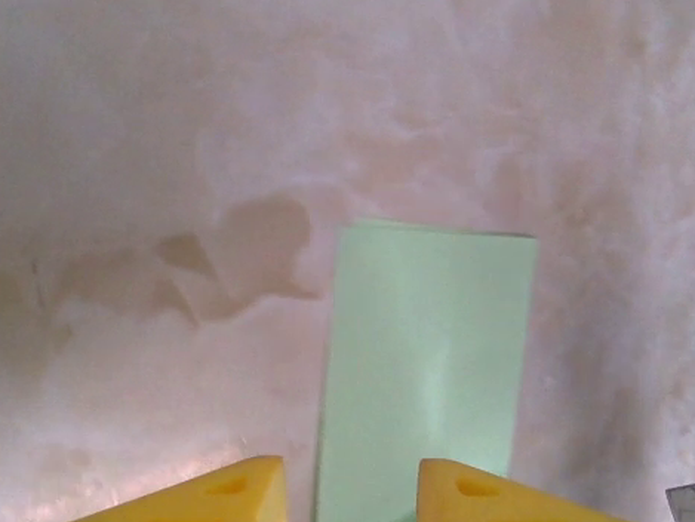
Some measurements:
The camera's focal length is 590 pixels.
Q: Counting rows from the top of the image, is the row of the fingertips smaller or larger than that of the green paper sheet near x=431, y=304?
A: larger
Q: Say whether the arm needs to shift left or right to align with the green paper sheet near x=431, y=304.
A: right
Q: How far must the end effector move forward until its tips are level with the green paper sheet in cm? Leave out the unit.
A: 9.2
